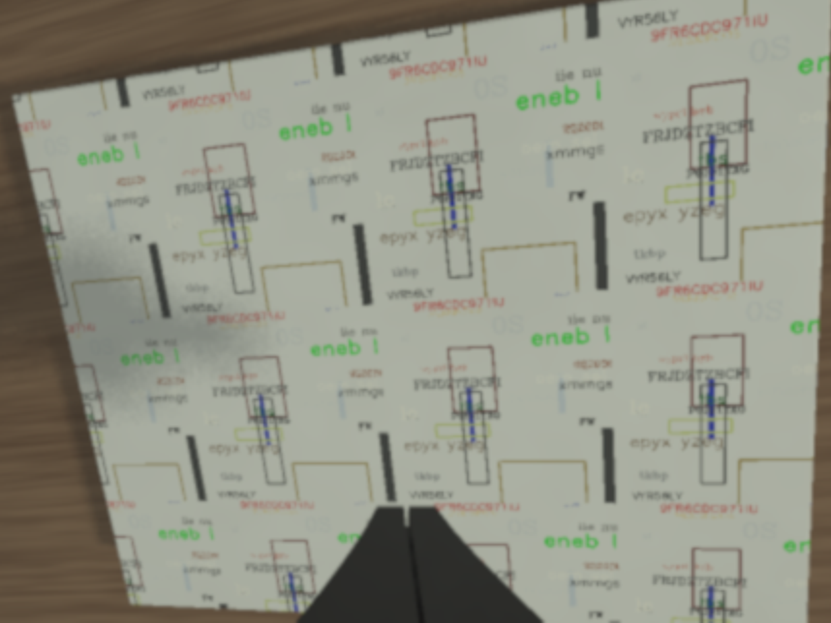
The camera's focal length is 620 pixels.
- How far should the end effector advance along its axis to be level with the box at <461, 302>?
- That'd be 70 millimeters.
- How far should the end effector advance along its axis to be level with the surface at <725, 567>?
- That'd be 49 millimeters.
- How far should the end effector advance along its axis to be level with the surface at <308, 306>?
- That'd be 78 millimeters.
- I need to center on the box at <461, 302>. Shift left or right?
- Right, I think.
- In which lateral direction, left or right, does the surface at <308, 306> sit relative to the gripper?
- From what I can see, left.
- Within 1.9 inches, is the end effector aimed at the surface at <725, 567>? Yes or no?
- no
